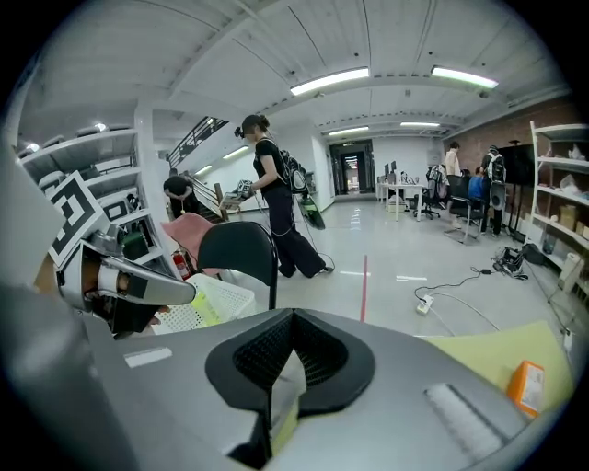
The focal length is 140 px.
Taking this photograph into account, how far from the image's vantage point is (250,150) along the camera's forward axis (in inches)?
163.09

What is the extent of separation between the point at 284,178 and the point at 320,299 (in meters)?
1.03

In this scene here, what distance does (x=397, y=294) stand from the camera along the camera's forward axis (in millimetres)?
927

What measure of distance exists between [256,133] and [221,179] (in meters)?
5.00

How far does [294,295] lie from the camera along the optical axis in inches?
46.43

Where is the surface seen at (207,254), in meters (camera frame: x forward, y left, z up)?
(0.539, 0.375, -0.061)

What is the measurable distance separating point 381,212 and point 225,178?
17.872ft

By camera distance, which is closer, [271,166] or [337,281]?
[271,166]

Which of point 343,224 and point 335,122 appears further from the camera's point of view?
point 335,122

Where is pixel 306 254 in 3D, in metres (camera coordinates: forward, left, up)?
(1.293, -0.102, -0.134)

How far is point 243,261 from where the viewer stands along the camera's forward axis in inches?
17.96

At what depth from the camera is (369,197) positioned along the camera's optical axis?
5.09 metres

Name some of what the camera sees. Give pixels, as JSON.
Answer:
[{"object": "orange box", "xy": [528, 386]}]

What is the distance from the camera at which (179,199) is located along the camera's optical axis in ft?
7.62

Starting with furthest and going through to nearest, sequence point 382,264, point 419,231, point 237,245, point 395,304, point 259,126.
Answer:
point 419,231 > point 382,264 > point 259,126 > point 395,304 > point 237,245

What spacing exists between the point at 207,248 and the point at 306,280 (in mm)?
1017

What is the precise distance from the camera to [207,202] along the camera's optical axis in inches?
178.24

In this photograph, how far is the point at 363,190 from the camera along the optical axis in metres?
5.17
